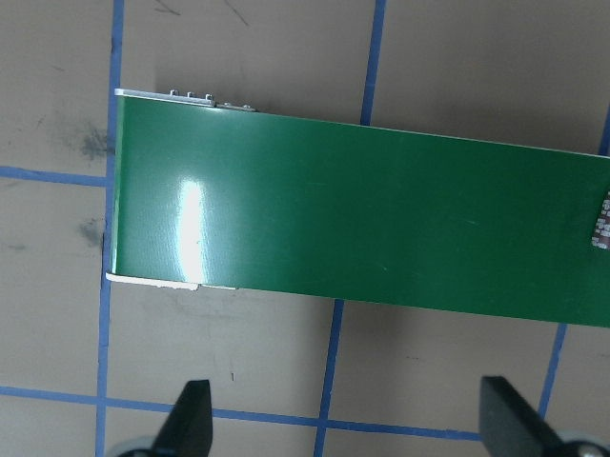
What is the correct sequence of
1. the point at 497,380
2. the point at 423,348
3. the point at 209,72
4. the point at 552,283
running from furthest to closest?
1. the point at 423,348
2. the point at 209,72
3. the point at 552,283
4. the point at 497,380

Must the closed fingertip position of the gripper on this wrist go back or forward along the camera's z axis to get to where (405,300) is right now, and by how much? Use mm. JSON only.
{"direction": "forward", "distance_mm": 229}

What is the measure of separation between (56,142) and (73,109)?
0.037 metres

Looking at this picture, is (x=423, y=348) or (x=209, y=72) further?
(x=423, y=348)

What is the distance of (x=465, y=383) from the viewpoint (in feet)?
1.579

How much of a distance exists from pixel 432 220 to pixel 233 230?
0.564 feet

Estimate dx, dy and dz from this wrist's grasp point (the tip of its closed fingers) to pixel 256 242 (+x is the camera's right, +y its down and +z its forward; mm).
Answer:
(-57, -46, 220)

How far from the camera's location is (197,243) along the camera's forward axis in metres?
0.379

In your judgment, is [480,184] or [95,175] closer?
[480,184]

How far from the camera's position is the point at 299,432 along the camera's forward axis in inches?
19.25

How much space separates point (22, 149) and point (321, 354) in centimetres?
36.6

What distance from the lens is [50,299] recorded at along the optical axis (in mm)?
457

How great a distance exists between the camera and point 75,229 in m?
0.445

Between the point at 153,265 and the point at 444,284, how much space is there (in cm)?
25.4

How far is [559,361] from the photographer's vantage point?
47.9 centimetres

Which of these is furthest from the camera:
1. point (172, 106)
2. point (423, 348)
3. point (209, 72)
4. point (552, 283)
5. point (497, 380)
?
point (423, 348)

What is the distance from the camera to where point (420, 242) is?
1.258 feet

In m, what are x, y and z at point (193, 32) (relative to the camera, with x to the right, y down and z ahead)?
(-0.109, -0.184, 0.415)

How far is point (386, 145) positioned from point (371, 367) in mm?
246

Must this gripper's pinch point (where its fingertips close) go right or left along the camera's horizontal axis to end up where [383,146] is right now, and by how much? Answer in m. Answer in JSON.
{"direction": "right", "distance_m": 0.050}

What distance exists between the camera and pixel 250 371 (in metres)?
0.475

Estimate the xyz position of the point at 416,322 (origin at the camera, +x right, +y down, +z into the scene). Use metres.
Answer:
(0.114, 0.101, 0.468)

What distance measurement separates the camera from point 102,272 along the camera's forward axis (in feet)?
1.487

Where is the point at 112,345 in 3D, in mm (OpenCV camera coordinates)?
(-208, 125, 467)

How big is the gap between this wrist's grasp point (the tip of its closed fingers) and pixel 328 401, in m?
0.348

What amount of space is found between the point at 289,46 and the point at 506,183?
0.770ft

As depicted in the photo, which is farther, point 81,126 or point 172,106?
point 81,126
